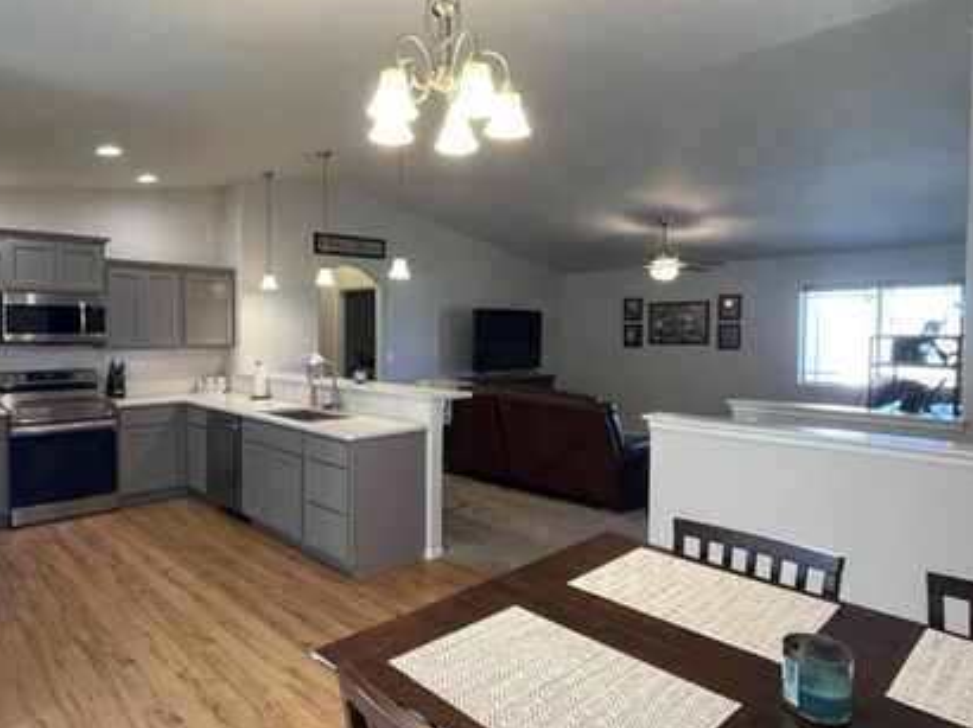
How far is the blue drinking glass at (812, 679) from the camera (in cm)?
113.7
